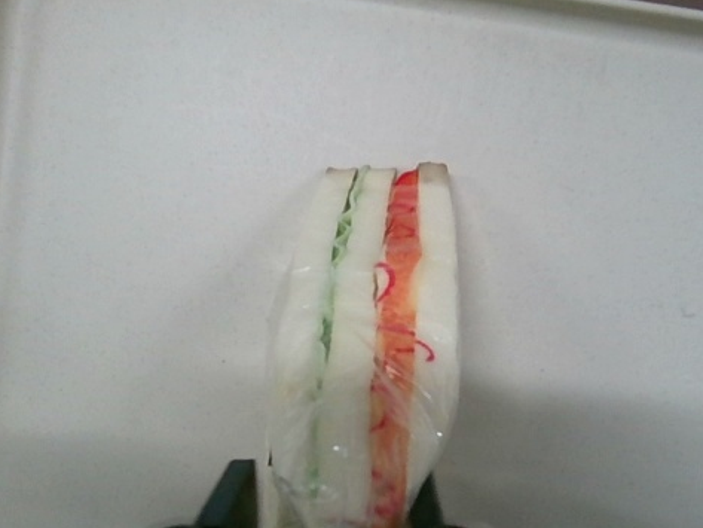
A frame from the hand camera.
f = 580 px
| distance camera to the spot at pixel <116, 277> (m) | 0.228 |
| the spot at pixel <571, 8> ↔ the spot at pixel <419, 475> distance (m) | 0.184 |
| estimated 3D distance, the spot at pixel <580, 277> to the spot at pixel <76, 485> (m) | 0.215 |
